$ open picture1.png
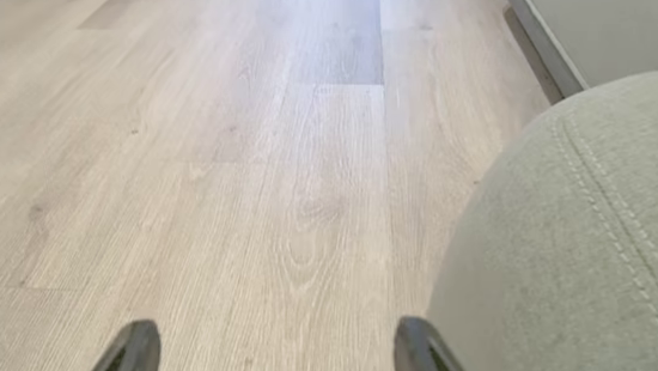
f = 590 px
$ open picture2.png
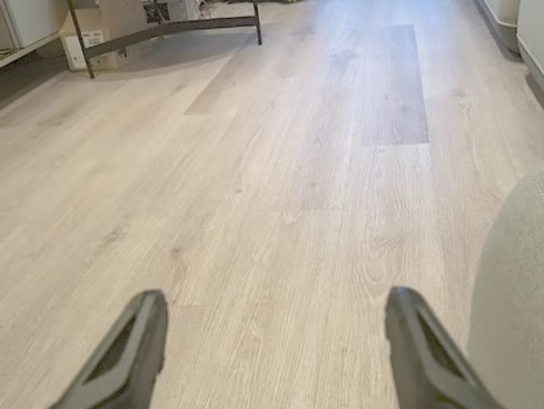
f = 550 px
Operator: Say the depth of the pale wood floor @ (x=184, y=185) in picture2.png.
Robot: 133.5 centimetres.
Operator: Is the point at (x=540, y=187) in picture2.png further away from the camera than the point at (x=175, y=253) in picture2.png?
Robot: No.
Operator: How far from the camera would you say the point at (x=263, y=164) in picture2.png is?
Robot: 136.7 centimetres.
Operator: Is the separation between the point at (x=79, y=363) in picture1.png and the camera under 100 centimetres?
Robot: Yes.
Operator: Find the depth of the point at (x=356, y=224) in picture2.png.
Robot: 107.8 centimetres.
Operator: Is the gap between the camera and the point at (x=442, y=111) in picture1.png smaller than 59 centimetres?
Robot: No.
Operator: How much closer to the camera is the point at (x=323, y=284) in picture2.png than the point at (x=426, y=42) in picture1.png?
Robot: 43.4 centimetres.
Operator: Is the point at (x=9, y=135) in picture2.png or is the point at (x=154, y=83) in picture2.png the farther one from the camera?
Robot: The point at (x=154, y=83) in picture2.png.
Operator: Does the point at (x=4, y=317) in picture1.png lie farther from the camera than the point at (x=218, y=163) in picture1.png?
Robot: No.
